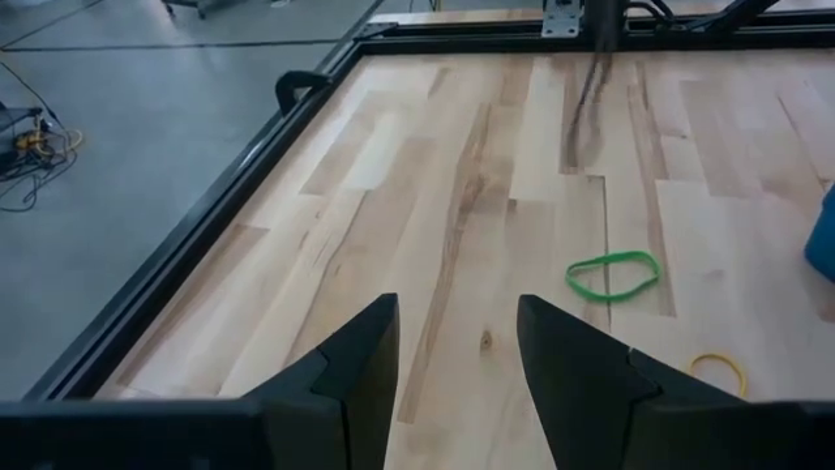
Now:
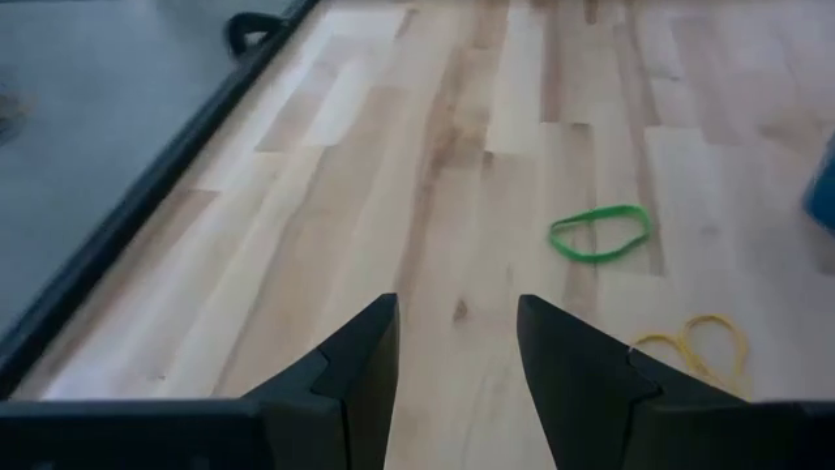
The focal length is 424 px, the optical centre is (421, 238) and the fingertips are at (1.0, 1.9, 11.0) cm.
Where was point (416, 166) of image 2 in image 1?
[447, 211]
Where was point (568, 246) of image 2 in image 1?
[585, 287]
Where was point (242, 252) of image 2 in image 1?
[288, 284]
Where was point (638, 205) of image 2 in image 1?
[649, 251]
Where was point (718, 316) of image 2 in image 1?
[721, 355]
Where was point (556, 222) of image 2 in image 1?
[574, 265]
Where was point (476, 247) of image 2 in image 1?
[501, 285]
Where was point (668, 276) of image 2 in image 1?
[677, 316]
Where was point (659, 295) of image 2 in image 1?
[668, 334]
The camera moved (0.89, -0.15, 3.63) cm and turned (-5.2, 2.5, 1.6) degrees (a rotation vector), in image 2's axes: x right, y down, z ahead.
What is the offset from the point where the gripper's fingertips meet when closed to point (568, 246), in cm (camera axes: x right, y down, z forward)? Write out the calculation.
Match in image 1: (585, 287)
Lens distortion: small
Corrected for the turn = (585, 287) rotated by (5.2, -2.5, -1.6) degrees = (564, 244)
Shift in x = 564 - 568 = -4 px, too small to triangulate
Depth by eye ≈ 29.2 cm
Right of the camera = (x - centre x) * depth / focal length = (568 - 421) * 29.2 / 424 = 10.1 cm
Down from the camera = (y - centre y) * depth / focal length = (246 - 238) * 29.2 / 424 = 0.6 cm
Offset = (right, down, depth) - fingertips = (10.1, 0.6, 29.2) - (1.0, 1.9, 11.0) = (9.1, -1.3, 18.2) cm
Between the fingers? no
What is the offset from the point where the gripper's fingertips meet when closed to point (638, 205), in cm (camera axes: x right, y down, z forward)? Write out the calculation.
Match in image 1: (649, 251)
Lens distortion: small
Corrected for the turn = (649, 251) rotated by (5.2, -2.5, -1.6) degrees = (626, 207)
Shift in x = 626 - 638 = -12 px
Pixels from centre = 626 - 421 = 205 px
Depth = (focal length * move right - pixels from centre * move ahead) / shift = (424 * 0.89 - 205 * 3.63) / (-12) = (377.36 - 744.15) / (-12) = -366.79 / (-12) = 30.6 cm
Right of the camera = (x - centre x) * depth / focal length = (638 - 421) * 30.6 / 424 = 15.7 cm
Down from the camera = (y - centre y) * depth / focal length = (205 - 238) * 30.6 / 424 = -2.4 cm
Offset = (right, down, depth) - fingertips = (15.7, -2.4, 30.6) - (1.0, 1.9, 11.0) = (14.7, -4.3, 19.6) cm
Between the fingers? no
